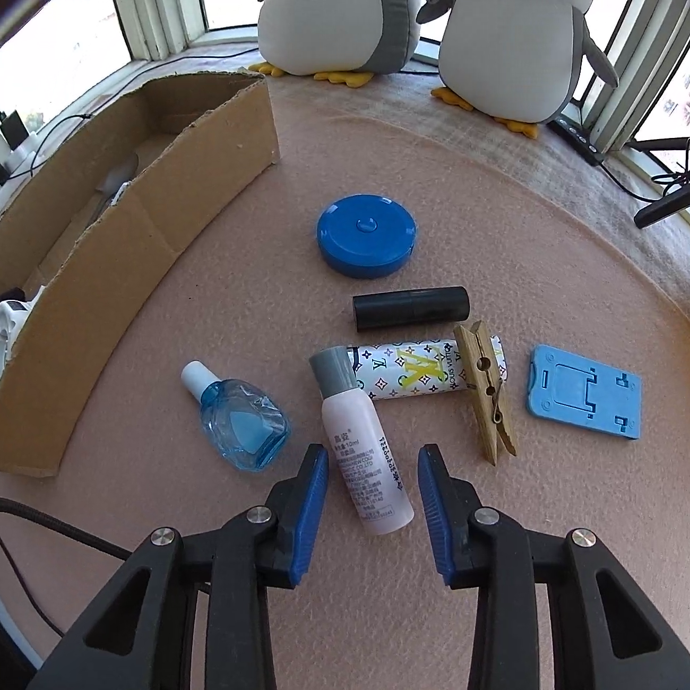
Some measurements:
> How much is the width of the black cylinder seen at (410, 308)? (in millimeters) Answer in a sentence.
The breadth of the black cylinder seen at (410, 308) is about 15 mm.
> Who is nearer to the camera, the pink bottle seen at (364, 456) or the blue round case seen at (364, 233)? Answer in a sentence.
Comparing how far the pink bottle seen at (364, 456) and the blue round case seen at (364, 233) are from the camera, the nearer is the pink bottle.
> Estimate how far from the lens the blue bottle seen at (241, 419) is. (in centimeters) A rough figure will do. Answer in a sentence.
From the viewpoint of this photo, the blue bottle seen at (241, 419) is 12 cm away.
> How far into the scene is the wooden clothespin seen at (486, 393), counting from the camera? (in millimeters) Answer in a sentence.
In camera coordinates, the wooden clothespin seen at (486, 393) has a depth of 129 mm.
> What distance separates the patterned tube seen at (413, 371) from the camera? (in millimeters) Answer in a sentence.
The distance between the lens and the patterned tube seen at (413, 371) is 135 mm.
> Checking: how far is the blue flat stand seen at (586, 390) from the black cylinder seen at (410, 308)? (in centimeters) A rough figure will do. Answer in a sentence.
Measured point to point, the blue flat stand seen at (586, 390) and the black cylinder seen at (410, 308) are 10 cm apart.
